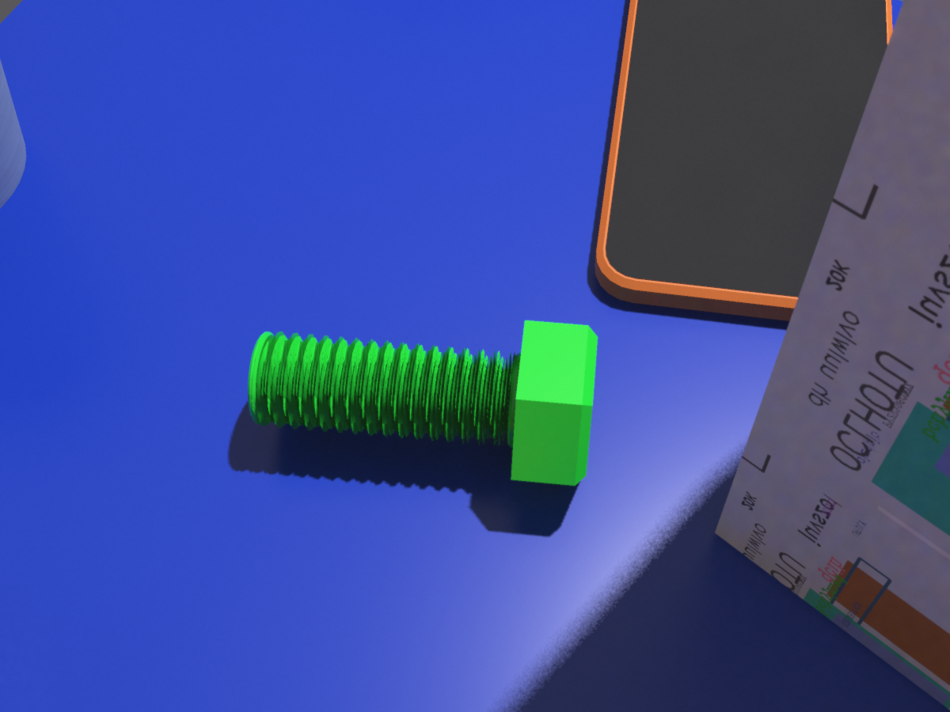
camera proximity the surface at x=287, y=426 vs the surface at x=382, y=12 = the surface at x=287, y=426
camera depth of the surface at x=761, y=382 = 25.5 cm
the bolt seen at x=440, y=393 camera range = 22.9 cm
